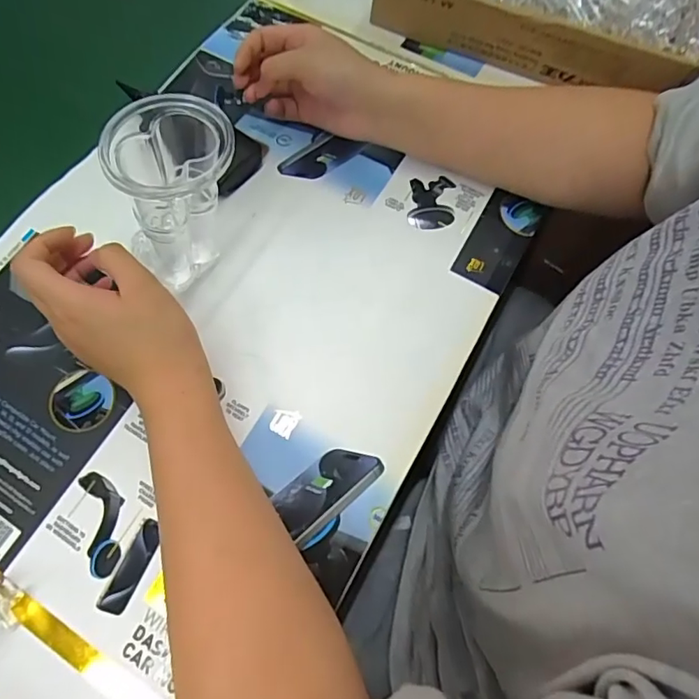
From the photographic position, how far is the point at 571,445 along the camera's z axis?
24.8 centimetres

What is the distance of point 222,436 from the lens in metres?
0.301

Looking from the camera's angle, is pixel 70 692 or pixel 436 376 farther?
pixel 436 376

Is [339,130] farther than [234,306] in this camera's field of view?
Yes

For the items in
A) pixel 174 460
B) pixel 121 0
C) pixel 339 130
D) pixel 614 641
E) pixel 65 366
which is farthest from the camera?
pixel 121 0

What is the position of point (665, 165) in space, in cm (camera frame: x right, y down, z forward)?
(20.3, -12.2, 36.9)

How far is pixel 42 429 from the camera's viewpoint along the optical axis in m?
0.337

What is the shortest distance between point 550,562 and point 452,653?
0.656 ft

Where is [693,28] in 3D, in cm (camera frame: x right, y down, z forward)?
(28.7, -27.3, 47.2)

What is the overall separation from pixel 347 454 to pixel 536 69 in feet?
1.211

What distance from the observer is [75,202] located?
1.317ft

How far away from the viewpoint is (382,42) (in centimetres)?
48.6

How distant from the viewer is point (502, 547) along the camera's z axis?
0.304 metres

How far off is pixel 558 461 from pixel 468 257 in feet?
0.678

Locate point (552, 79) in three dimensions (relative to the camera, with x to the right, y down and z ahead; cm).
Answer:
(17.3, -23.5, 47.4)

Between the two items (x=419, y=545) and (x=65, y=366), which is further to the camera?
(x=419, y=545)

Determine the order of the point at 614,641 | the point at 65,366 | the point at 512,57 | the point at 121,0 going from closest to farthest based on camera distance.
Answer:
the point at 614,641, the point at 65,366, the point at 512,57, the point at 121,0

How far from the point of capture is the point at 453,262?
0.413 metres

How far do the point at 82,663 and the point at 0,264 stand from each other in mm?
268

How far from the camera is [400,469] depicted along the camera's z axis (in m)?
0.354

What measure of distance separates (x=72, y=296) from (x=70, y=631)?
0.614ft

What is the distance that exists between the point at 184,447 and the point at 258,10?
449mm

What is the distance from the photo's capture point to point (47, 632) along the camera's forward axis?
0.979ft
